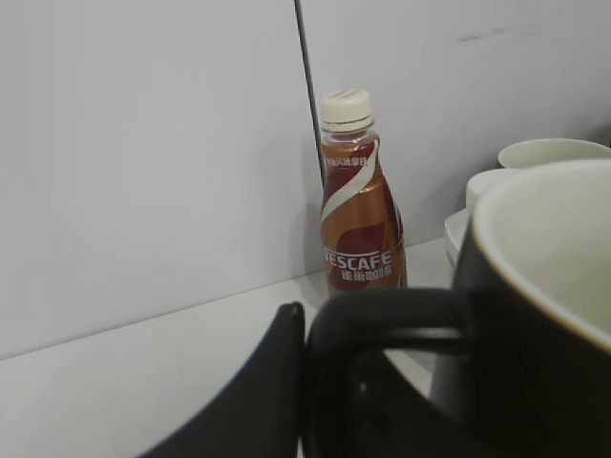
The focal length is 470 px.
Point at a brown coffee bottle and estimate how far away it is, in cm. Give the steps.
Position in the image: (357, 204)
Edges: (323, 195), (389, 186)
Apparent span = sqrt((389 - 323)**2 + (195 - 186)**2) = 67 px
Physical span ~ 4.3 cm
Depth = focal length * physical span / apparent span = 470 * 4.3 / 67 = 30.2 cm
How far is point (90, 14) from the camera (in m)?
0.294
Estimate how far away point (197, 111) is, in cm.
33.2
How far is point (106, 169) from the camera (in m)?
0.332
